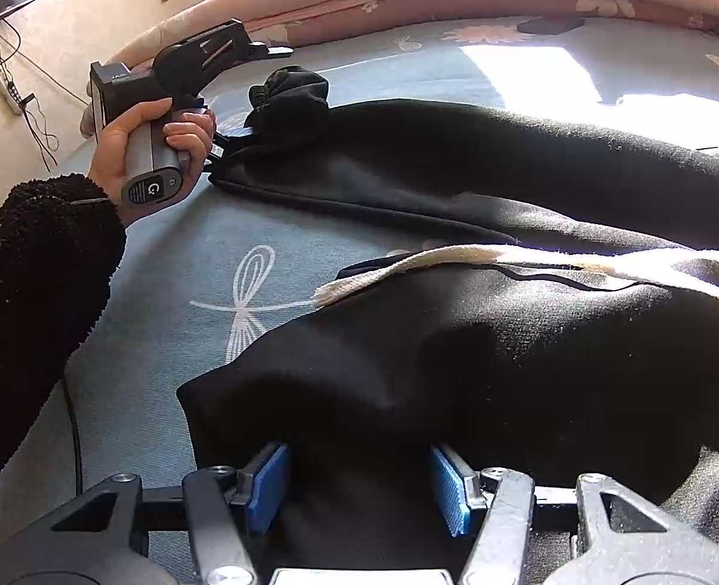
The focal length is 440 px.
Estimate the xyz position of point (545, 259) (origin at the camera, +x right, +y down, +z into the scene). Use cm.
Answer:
(8.0, -1.6, 18.1)

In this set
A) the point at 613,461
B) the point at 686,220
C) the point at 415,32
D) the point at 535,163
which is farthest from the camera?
the point at 415,32

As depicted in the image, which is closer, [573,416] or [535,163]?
[573,416]

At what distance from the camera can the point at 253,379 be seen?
0.489ft

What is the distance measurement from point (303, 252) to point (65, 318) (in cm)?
16.3

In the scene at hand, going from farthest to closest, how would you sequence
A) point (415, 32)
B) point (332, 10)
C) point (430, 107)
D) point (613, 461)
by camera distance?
point (332, 10), point (415, 32), point (430, 107), point (613, 461)

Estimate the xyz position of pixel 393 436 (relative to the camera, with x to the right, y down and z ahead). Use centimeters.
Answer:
(1.1, 4.6, 13.8)

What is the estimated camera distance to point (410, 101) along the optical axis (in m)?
0.329

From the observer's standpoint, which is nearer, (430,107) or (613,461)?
(613,461)

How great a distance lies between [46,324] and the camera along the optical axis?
22.5 cm

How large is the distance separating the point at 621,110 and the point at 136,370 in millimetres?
451

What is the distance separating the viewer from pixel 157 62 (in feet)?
0.962

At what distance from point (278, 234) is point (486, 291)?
0.186 m

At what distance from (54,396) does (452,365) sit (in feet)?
0.943

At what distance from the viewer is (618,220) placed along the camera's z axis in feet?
0.751

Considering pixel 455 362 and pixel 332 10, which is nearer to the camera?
pixel 455 362

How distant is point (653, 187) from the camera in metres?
0.216

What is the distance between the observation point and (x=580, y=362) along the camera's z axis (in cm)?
14.1

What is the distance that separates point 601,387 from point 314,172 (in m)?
0.286

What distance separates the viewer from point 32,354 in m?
0.215

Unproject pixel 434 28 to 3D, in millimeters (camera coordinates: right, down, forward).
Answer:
(134, -486, 702)

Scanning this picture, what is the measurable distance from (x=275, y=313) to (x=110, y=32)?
7.232ft

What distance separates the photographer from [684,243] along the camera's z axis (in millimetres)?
204
